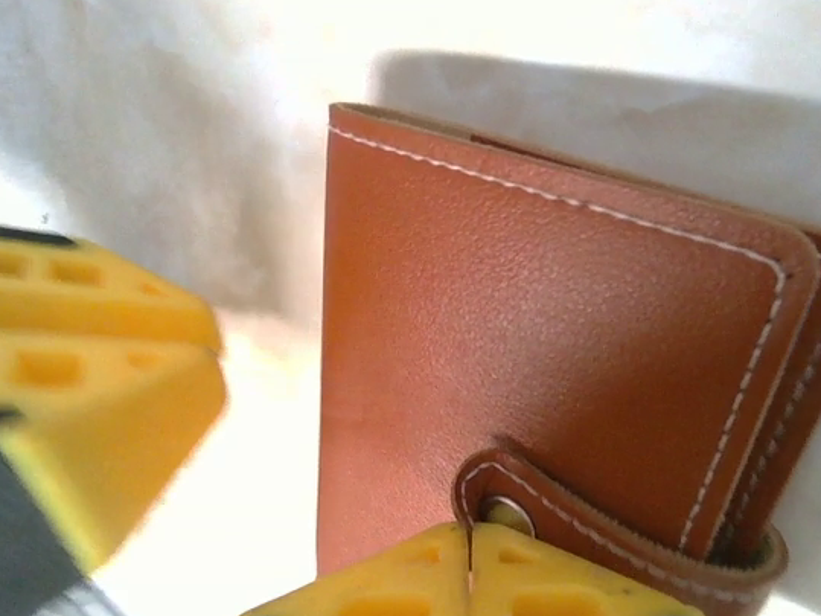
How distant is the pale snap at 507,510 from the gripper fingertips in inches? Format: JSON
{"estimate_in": 0.4}

